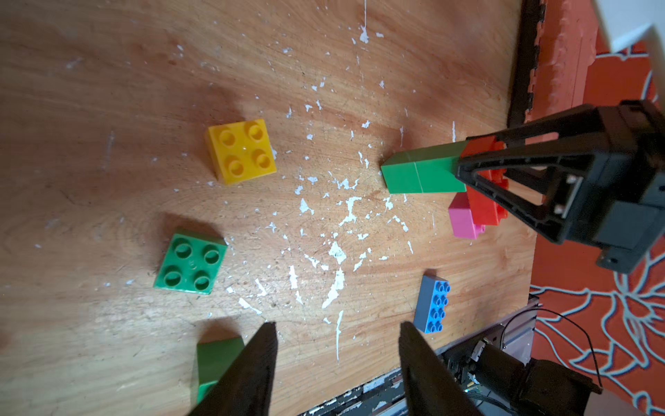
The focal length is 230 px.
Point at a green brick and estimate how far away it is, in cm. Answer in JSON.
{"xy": [195, 253], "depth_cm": 14.5}
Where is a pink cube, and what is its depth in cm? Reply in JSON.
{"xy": [465, 230], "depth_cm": 21.8}
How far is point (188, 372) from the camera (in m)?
0.166
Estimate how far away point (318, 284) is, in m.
0.218
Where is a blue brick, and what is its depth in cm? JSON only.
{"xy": [435, 288], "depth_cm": 29.0}
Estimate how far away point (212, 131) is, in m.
0.128
